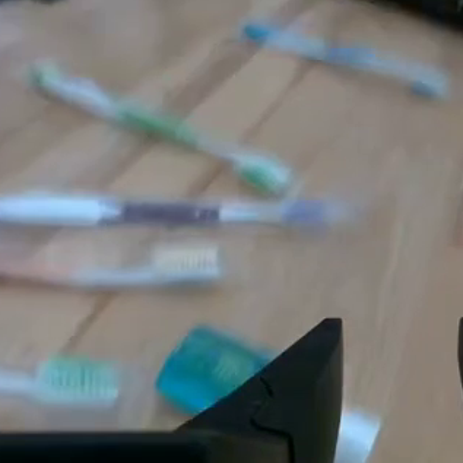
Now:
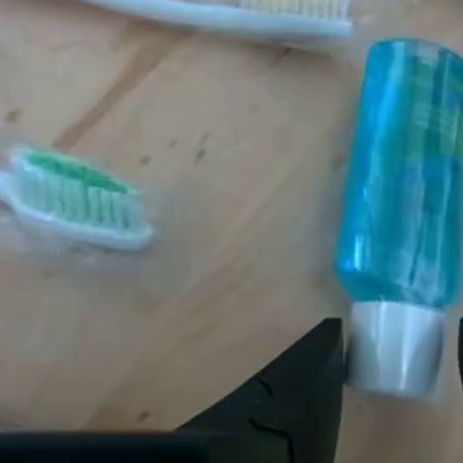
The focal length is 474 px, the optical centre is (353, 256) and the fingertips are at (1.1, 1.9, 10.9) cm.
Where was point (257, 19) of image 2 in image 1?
[165, 277]
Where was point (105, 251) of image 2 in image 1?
[90, 414]
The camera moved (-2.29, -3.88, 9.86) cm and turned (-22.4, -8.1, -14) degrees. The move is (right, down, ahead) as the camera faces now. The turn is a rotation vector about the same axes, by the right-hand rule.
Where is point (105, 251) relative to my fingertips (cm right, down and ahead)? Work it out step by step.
Same point in image 1: (90, 414)
Lens distortion: small
With the camera's turn undone = (90, 414) rotated by (22.4, 8.1, 14) degrees = (171, 167)
Parallax in y = 167 - 251 = -84 px
Pixels from centre = 167 - 256 = -89 px
Depth = (focal length × move down - pixels from centre × move ahead) / parallax = (474 × (-3.88) - (-89) × 9.86) / (-84) = (-1839.12 - (-877.54)) / (-84) = -961.58 / (-84) = 11.4 cm
Right of the camera = (x - centre x) × depth / focal length = (105 - 353) × 11.4 / 474 = -6.0 cm
Down from the camera = (y - centre y) × depth / focal length = (251 - 256) × 11.4 / 474 = -0.1 cm
From the fingertips = (right, down, depth) - fingertips = (-6.0, -0.1, 11.4) - (1.1, 1.9, 10.9) = (-7.1, -2.0, 0.5) cm
Between the fingers? no
